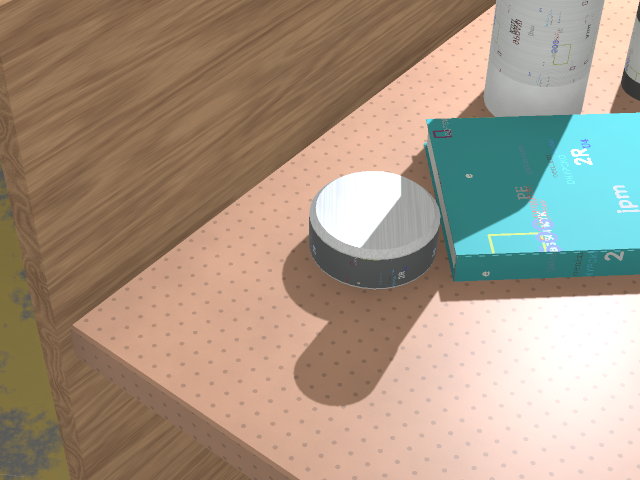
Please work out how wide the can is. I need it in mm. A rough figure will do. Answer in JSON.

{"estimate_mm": 82}

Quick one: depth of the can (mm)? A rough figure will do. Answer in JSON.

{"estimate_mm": 743}

